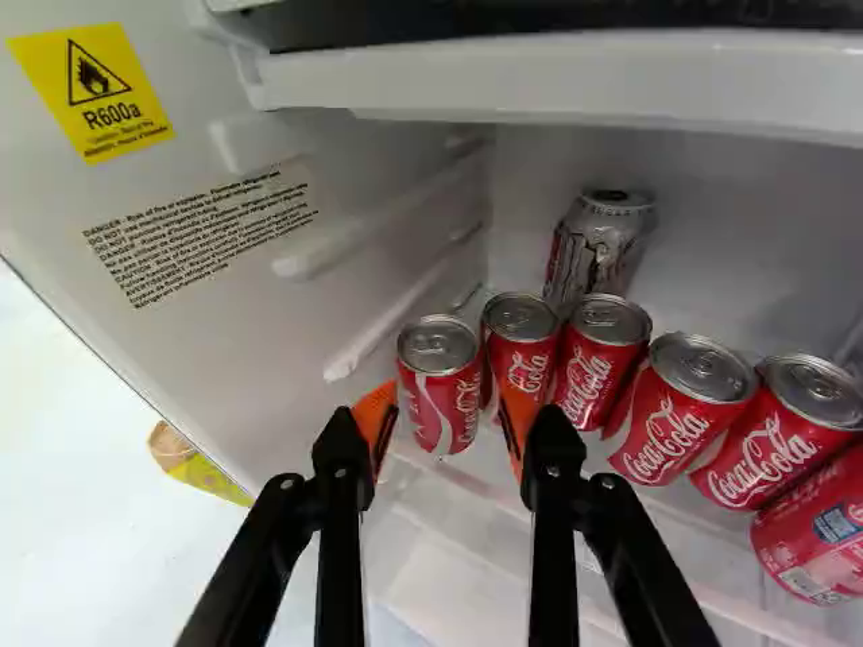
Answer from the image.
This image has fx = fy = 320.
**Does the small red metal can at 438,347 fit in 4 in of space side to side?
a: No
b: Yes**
b: Yes

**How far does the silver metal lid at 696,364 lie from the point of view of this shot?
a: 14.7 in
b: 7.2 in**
b: 7.2 in

